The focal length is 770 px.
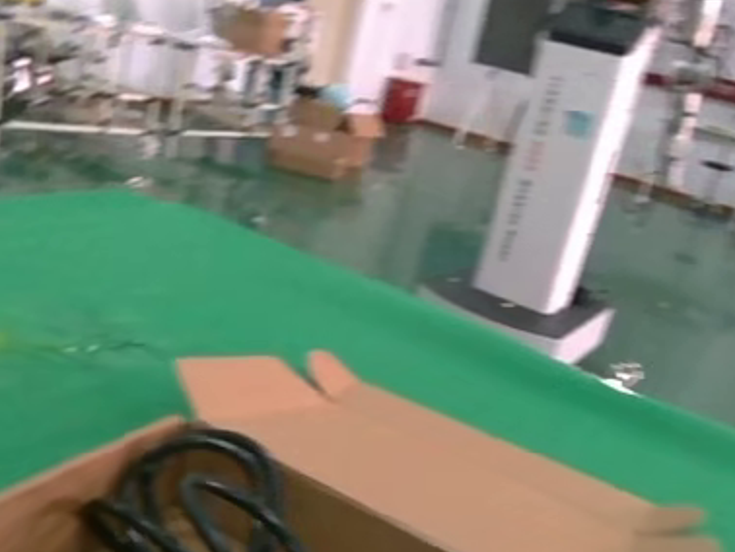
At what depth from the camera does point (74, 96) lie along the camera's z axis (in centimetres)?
463.3

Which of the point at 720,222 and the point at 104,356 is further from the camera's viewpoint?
the point at 720,222

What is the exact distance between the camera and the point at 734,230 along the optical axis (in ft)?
19.196

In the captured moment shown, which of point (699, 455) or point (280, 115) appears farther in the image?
point (280, 115)

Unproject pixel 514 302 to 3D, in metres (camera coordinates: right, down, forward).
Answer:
(0.486, 0.089, 2.523)

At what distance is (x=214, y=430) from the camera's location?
38.9 cm

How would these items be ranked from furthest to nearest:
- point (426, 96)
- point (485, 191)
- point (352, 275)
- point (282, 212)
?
point (426, 96)
point (485, 191)
point (282, 212)
point (352, 275)

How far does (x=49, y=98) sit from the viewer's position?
4562 mm

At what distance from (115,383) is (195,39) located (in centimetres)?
458.8

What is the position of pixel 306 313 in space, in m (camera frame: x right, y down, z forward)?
(-0.058, 0.036, 0.724)

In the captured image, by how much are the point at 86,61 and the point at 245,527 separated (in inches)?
186.88

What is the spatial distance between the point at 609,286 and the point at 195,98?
3262 millimetres

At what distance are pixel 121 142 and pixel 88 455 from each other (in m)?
4.875

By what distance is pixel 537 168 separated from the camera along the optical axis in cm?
238.4

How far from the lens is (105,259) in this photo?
2.433 feet

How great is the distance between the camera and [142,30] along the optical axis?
4547mm

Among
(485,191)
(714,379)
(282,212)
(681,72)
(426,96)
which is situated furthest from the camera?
(426,96)

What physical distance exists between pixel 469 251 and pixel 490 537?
3747 millimetres

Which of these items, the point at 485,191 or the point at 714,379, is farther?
the point at 485,191

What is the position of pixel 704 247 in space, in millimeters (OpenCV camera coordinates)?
(2322, -192, 5209)

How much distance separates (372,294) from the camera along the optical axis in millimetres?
811

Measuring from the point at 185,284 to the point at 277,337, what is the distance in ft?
0.408

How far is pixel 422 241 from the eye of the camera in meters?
4.132
